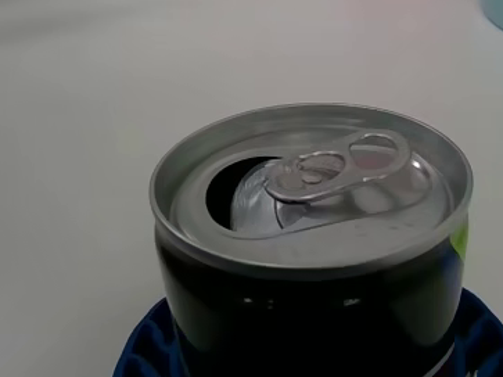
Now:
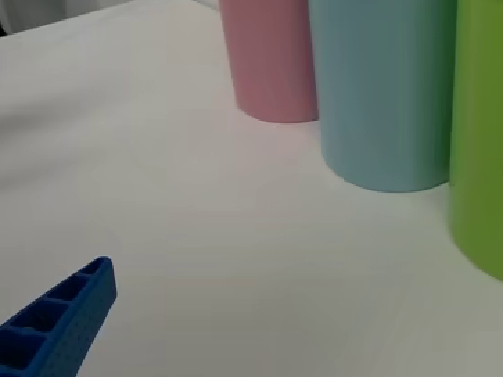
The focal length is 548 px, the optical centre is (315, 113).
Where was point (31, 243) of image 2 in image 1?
[66, 98]
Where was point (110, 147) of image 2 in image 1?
out of view
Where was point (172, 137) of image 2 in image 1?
out of view
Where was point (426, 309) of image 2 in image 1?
out of view
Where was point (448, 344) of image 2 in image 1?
out of view
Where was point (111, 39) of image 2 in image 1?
out of view
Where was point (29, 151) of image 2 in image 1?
out of view
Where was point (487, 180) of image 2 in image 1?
out of view
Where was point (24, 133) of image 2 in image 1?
out of view
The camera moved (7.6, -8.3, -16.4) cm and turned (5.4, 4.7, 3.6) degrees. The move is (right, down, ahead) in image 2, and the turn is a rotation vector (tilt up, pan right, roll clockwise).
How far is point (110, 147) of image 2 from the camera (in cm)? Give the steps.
Same point in image 1: out of view, so can't triangulate
Depth by eye ≈ 60.1 cm
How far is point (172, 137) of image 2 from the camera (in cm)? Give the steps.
Same point in image 1: out of view, so can't triangulate
Depth by eye ≈ 61.1 cm
